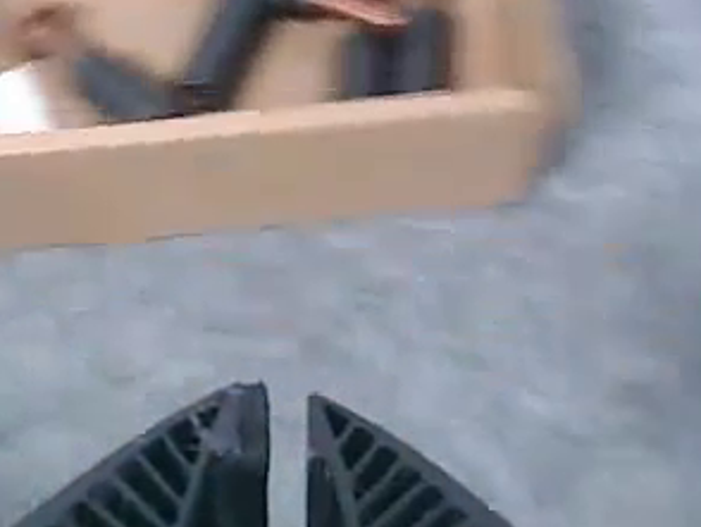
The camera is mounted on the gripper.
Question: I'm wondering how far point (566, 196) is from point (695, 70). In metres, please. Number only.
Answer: 0.060

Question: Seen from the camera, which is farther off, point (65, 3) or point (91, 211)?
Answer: point (65, 3)

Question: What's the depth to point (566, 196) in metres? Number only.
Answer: 0.325

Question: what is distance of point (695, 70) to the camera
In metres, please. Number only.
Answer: 0.336

